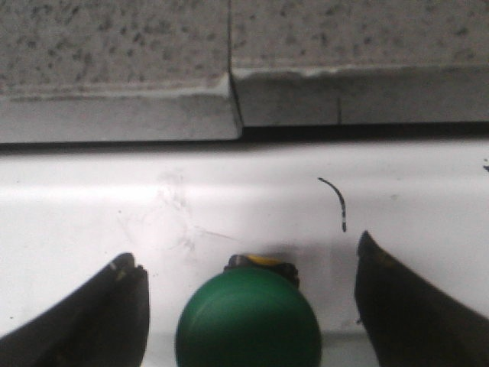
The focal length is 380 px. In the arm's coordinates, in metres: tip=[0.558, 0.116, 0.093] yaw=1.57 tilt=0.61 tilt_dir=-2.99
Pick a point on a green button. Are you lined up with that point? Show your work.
Green button: pixel (248, 326)
Going straight down, the gripper lands at: (251, 278)
Offset right in the image ~ 0.000 m
Offset up in the image ~ -0.012 m
Image right, in the arm's axes = (cos(yaw), sin(yaw)) = (cos(1.57), sin(1.57)) = (0.001, 1.000)
Image up, in the arm's axes = (-sin(yaw), cos(yaw)) = (-1.000, 0.001)
Move = offset right * image right + offset up * image up = 0.000 * (0.001, 1.000) + (-0.012) * (-1.000, 0.001) = (0.012, 0.000) m
Goal = tip + move = (0.558, 0.116) + (0.012, 0.000) = (0.570, 0.116) m
Length of the move = sqrt(0.012**2 + 0.000**2) = 0.012 m
Lined up (within 0.02 m)? 0.012 < 0.02, so yes
